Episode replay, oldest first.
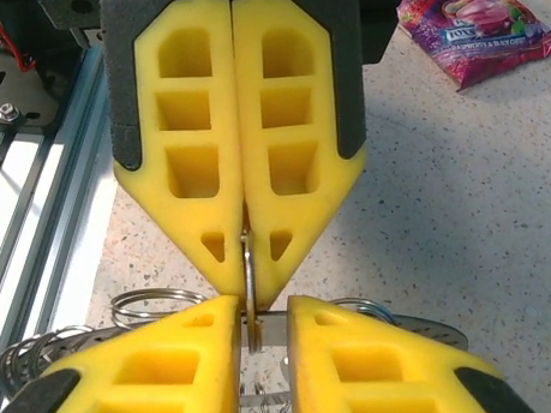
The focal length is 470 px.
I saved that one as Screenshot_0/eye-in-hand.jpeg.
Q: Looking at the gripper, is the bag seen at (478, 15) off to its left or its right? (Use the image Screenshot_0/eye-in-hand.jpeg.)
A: Right.
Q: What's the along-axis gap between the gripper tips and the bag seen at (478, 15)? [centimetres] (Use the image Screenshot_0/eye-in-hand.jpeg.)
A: ~37.4 cm.
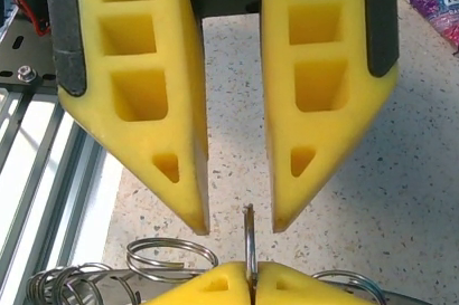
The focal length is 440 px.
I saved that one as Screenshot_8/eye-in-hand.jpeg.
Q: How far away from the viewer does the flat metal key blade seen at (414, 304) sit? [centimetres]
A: ~26.4 cm.
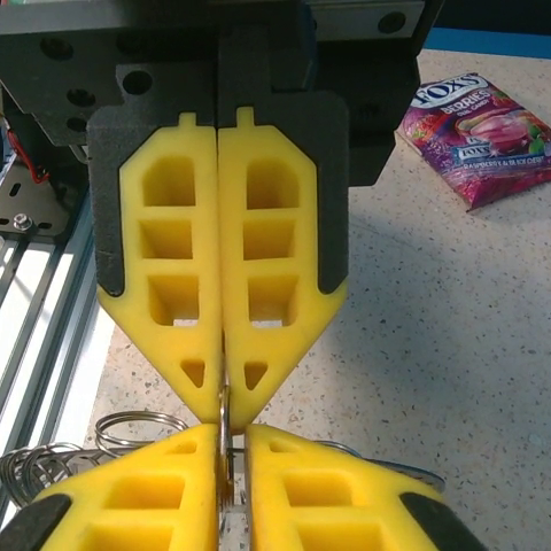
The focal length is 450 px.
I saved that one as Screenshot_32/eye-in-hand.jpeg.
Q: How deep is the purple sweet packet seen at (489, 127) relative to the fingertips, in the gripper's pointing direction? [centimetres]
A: ~35.5 cm.
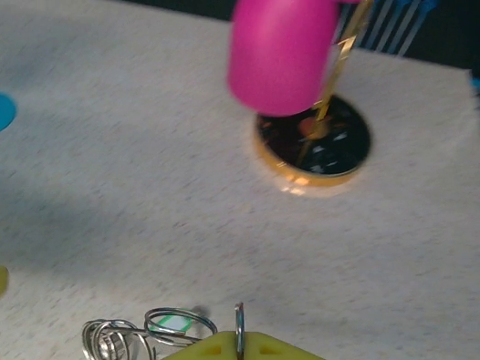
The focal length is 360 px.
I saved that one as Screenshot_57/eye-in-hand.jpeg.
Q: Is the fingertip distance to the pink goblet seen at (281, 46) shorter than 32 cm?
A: Yes.
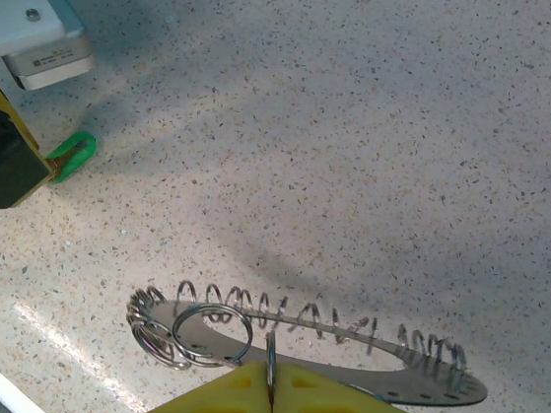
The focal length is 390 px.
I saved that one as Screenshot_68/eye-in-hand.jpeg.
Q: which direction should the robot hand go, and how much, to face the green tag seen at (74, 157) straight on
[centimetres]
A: 14.1 cm to the left, 0.4 cm up.
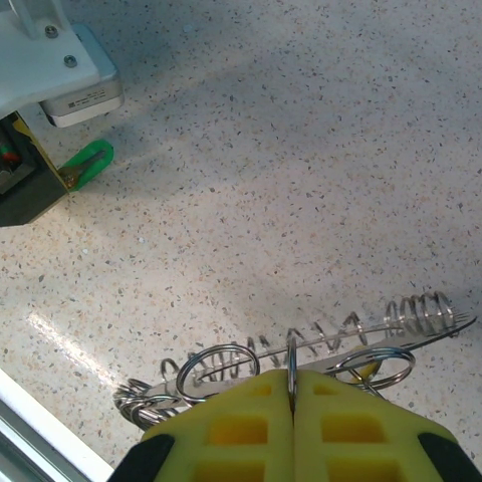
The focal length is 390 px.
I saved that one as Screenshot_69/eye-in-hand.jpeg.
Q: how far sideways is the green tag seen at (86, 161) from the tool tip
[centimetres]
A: 15.0 cm to the left.
